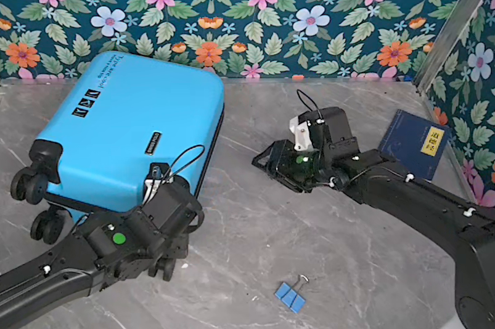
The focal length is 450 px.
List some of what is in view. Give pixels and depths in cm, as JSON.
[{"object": "blue binder clip", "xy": [291, 296], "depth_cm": 84.7}]
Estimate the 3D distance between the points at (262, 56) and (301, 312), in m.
0.64
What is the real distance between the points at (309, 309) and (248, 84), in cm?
59.3
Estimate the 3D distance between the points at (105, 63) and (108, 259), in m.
0.55
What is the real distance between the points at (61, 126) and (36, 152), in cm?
7.2
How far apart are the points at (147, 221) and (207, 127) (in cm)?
32.5
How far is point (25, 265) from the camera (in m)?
0.50
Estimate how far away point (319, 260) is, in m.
0.91
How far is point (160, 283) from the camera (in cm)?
88.0
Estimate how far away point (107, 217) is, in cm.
56.8
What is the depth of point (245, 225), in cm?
95.6
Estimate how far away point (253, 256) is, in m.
0.92
